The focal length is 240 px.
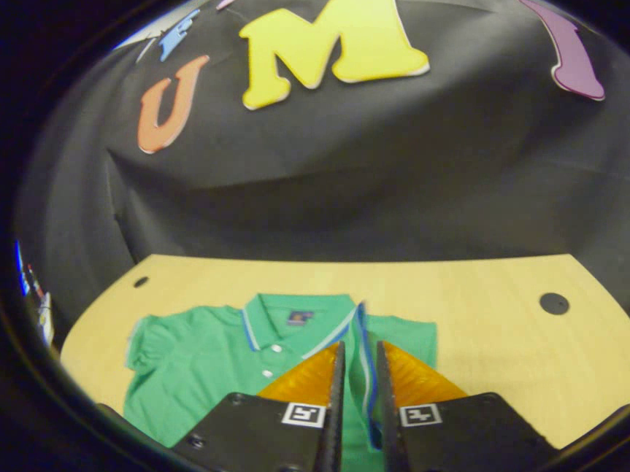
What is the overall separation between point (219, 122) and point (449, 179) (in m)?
0.47

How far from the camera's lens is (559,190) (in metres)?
0.22

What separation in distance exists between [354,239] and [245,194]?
254 mm

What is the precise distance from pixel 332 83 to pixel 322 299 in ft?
1.28

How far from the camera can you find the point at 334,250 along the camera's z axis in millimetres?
482

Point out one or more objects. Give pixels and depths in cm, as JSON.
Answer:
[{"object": "shirt", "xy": [209, 362], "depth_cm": 24.9}]

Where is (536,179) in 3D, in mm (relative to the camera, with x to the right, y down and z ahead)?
(351, -115, 237)

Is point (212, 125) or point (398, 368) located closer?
point (398, 368)

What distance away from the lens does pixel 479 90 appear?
20.5cm

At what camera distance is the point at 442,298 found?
0.980 ft

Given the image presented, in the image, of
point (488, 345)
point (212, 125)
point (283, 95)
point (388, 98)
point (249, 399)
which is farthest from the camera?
point (212, 125)

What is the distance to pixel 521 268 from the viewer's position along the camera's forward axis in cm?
29.8

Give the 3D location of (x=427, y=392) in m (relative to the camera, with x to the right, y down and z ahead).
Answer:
(0.044, 0.077, 0.070)

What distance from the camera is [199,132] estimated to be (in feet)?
1.45

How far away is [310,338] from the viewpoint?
0.893 ft

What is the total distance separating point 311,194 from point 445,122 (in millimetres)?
271

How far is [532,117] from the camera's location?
184 mm

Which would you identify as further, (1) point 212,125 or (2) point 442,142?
(1) point 212,125
